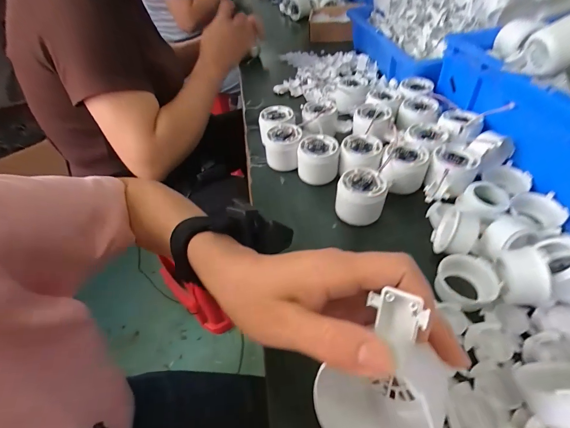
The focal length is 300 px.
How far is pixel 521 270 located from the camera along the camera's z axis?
0.868 ft

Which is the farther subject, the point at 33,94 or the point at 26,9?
the point at 33,94

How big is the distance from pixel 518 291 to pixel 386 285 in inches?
7.74

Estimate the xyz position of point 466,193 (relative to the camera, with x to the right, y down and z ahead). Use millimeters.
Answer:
(226, -26, 369)

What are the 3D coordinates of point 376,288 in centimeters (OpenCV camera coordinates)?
(4.8, 3.9, 15.6)

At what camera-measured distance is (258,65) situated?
0.745 m

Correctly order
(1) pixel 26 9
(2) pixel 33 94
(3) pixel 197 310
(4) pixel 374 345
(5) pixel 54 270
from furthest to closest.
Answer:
1. (3) pixel 197 310
2. (2) pixel 33 94
3. (1) pixel 26 9
4. (5) pixel 54 270
5. (4) pixel 374 345

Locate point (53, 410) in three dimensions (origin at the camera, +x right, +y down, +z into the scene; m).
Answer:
(-0.154, 0.131, 0.196)

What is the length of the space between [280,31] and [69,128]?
74.5 cm

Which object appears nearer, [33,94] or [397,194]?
[397,194]

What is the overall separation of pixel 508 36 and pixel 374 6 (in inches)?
14.65

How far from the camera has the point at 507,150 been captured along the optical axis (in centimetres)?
39.1

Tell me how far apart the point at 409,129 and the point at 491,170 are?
119mm

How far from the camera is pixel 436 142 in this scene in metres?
0.399

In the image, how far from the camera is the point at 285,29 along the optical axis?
969 millimetres

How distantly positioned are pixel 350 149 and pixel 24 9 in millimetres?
492

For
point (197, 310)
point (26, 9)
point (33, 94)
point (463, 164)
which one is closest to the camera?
point (463, 164)

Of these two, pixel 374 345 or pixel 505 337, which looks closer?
pixel 374 345

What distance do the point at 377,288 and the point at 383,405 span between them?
0.080 metres

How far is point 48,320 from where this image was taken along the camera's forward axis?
0.215 meters

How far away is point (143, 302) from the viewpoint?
102.3 centimetres

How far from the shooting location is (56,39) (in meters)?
0.424

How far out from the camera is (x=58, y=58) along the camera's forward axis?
430mm
